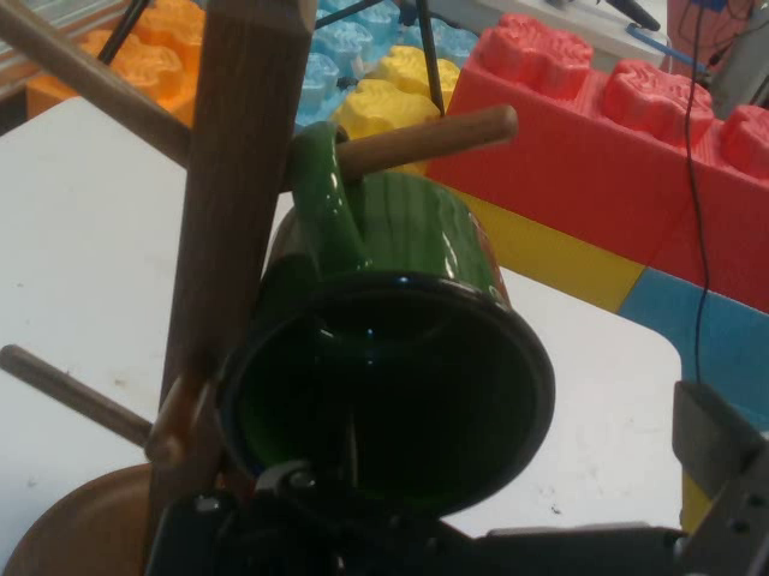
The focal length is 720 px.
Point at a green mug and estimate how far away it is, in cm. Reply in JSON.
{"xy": [388, 336], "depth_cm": 25.8}
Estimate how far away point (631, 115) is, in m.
0.821
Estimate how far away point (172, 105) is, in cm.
87.1
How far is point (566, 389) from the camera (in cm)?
55.3
